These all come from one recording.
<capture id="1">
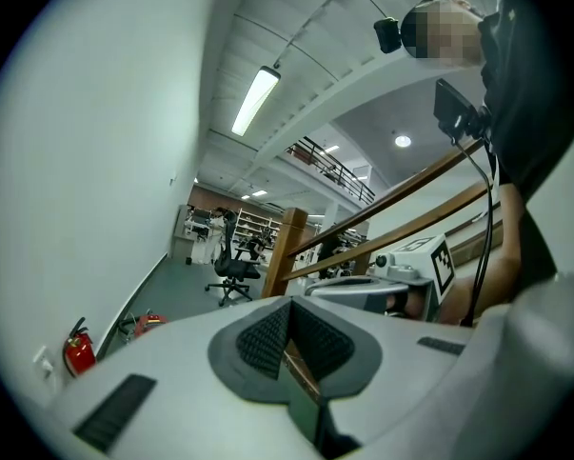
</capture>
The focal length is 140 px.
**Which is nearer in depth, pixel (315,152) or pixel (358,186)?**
pixel (315,152)

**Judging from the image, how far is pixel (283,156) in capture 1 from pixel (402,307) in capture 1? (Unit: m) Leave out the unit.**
3.37

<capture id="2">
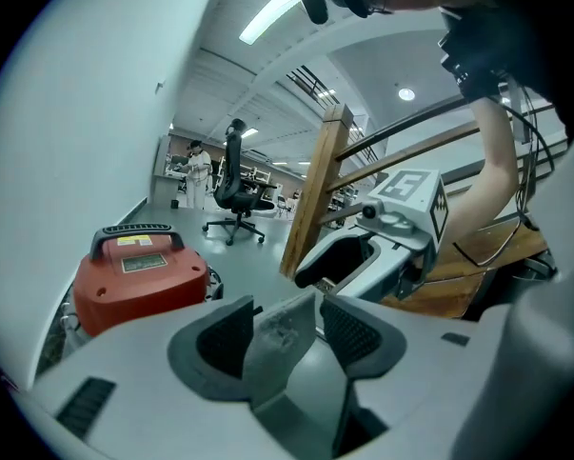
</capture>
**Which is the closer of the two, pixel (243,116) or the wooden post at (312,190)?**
wooden post at (312,190)

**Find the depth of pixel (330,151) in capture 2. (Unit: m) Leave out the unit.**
0.81

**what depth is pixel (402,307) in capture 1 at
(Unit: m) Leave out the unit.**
0.12

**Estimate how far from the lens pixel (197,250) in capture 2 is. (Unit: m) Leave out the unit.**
1.01

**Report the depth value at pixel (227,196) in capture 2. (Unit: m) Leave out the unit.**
1.22

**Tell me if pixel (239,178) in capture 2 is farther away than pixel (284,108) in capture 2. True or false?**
false

